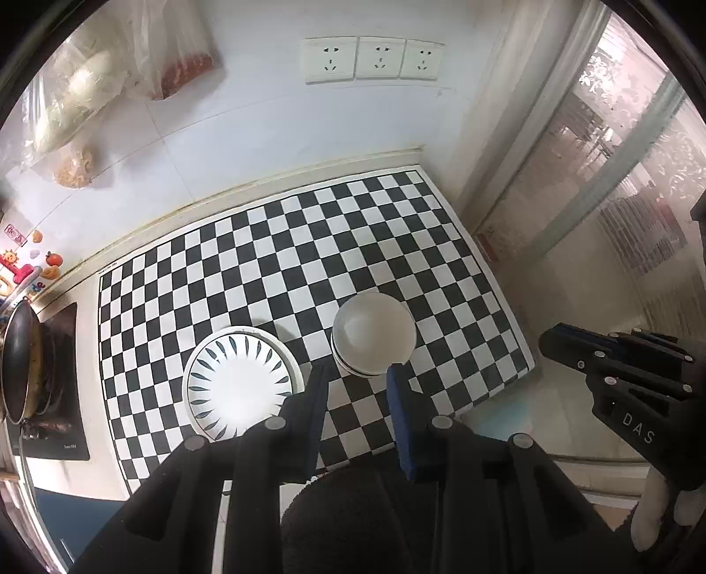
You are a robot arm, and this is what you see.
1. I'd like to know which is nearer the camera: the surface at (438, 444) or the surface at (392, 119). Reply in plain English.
Between the surface at (438, 444) and the surface at (392, 119), the one more in the foreground is the surface at (438, 444).
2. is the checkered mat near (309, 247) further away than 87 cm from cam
No.
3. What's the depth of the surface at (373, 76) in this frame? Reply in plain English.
In this image, the depth of the surface at (373, 76) is roughly 35 cm.
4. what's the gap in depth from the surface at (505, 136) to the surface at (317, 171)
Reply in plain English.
Seen from the camera, the surface at (317, 171) lies further off than the surface at (505, 136) by about 14 cm.
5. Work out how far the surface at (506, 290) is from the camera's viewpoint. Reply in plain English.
From where the picture was taken, the surface at (506, 290) is about 62 cm away.
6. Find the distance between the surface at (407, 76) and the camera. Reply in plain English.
The surface at (407, 76) appears at a camera distance of 36 cm.
